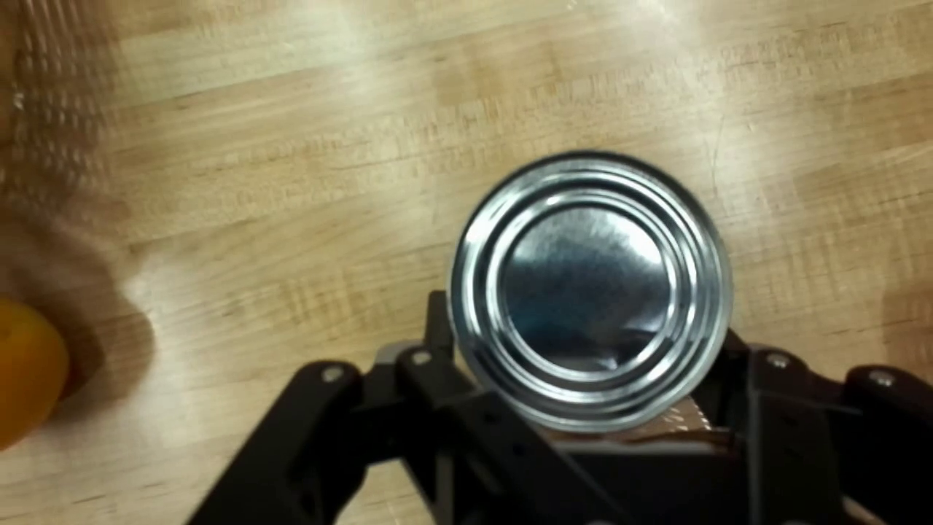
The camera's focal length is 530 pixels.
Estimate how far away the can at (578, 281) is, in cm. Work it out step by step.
Actual size ≈ 6.4 cm
Edge pixels: (478, 205), (703, 376)
Size in pixels = sqrt((703 - 478)^2 + (376 - 205)^2) = 283 px
Distance = focal length * actual size / size in pixels = 530 * 6.4 / 283 = 12.0 cm
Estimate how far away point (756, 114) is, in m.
0.212
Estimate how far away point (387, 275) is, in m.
0.211
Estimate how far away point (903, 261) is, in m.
0.211
